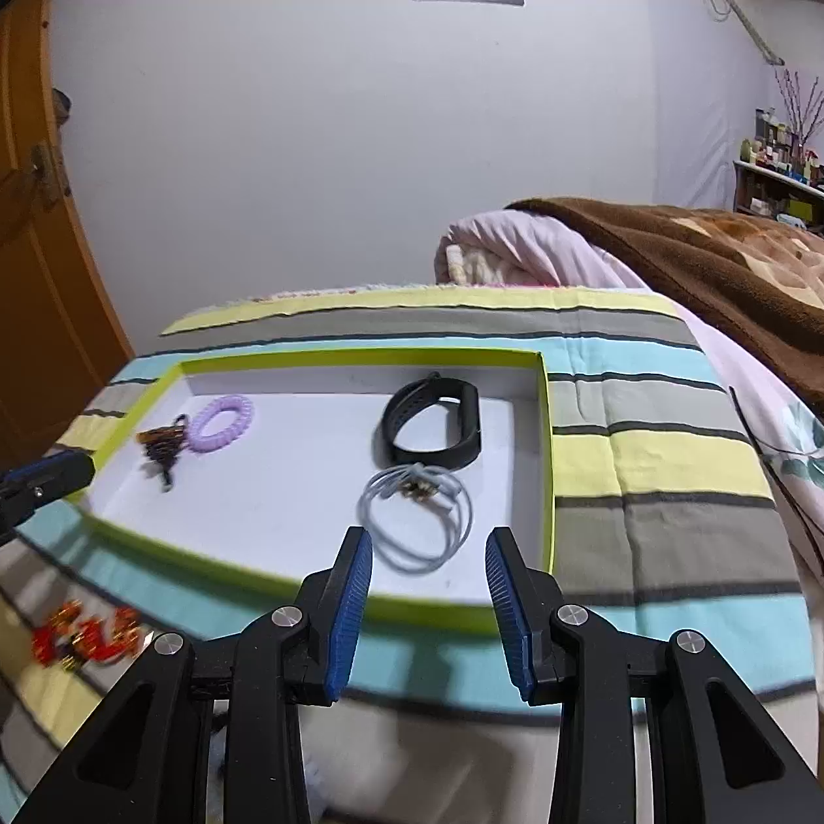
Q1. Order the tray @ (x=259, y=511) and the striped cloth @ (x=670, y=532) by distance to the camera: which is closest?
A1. the striped cloth

